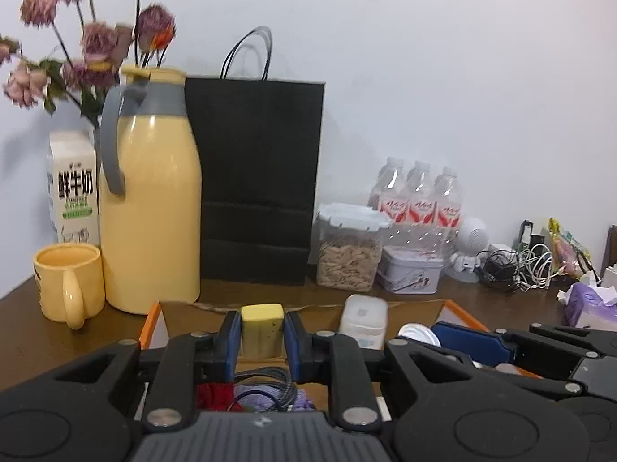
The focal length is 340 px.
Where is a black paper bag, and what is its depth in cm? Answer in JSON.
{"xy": [256, 131], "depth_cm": 49.4}
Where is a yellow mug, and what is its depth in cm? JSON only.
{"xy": [67, 270], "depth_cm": 33.8}
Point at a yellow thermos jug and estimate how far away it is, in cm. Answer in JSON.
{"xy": [149, 179], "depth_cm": 36.9}
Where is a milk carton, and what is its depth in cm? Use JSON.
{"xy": [72, 157], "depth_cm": 43.4}
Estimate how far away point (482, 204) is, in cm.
63.3
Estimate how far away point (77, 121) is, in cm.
57.8
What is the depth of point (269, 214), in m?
0.523
